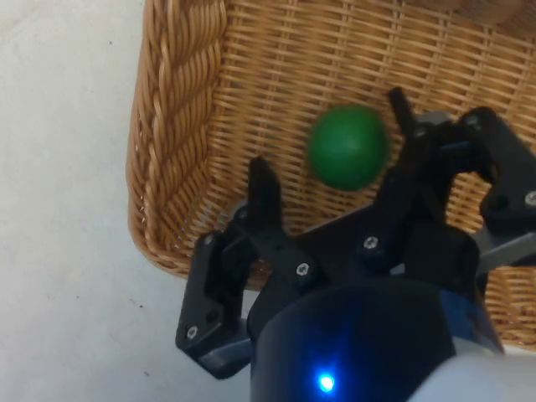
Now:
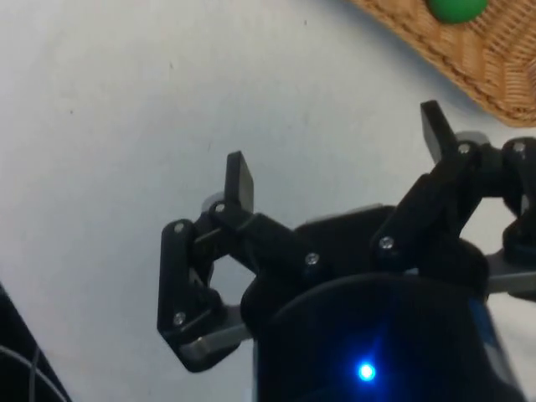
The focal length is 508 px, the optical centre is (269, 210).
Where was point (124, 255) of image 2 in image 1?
out of view
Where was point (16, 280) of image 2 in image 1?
out of view
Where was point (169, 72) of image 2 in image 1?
[147, 379]
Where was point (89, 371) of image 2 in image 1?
out of view
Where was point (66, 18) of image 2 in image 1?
[17, 370]
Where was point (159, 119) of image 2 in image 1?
out of view
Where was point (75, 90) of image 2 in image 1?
out of view
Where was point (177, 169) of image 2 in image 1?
out of view
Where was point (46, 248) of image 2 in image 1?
out of view
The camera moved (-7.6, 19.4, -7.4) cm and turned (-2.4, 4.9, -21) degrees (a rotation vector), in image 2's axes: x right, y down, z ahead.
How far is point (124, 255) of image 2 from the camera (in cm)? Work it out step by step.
Match in image 1: out of view, so can't triangulate
Depth by eye: about 58.3 cm
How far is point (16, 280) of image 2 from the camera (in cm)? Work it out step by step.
Match in image 1: out of view, so can't triangulate
Depth by eye: about 61.9 cm
